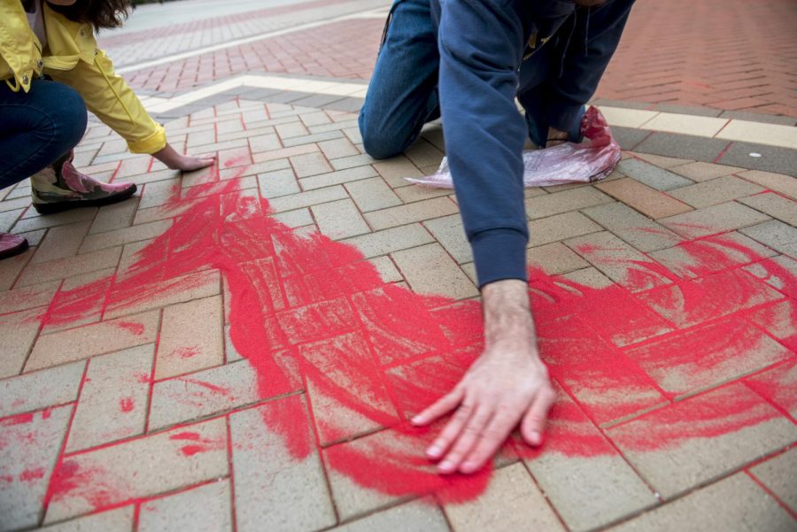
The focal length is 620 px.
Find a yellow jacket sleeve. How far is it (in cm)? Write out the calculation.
Position in the image: (113, 103)
Edges: (75, 65), (161, 149)
Size in pixels = sqrt((161 - 75)^2 + (149 - 65)^2) = 120 px
Physical size: about 30.5 cm
Depth = focal length * physical size / size in pixels = 620 * 30.5 / 120 = 157.6 cm
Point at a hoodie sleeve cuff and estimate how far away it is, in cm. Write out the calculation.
Position in the image: (499, 255)
Edges: (475, 264), (528, 241)
Size in pixels = sqrt((528 - 475)^2 + (264 - 241)^2) = 58 px
Physical size: about 8.6 cm
Depth = focal length * physical size / size in pixels = 620 * 8.6 / 58 = 91.9 cm
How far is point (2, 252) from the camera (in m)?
1.419
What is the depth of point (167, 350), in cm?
109.4
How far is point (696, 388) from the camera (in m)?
0.942
